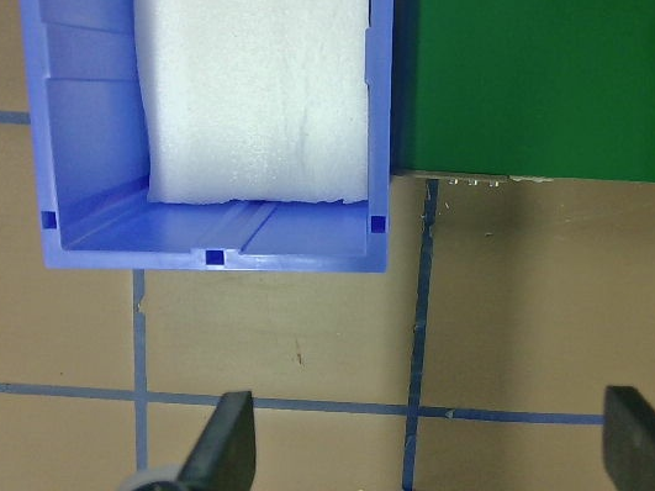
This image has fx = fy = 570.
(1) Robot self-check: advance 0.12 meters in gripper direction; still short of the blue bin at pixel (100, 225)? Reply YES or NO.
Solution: YES
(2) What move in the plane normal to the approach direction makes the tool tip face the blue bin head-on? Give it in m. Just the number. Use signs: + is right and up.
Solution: (-0.196, 0.015)
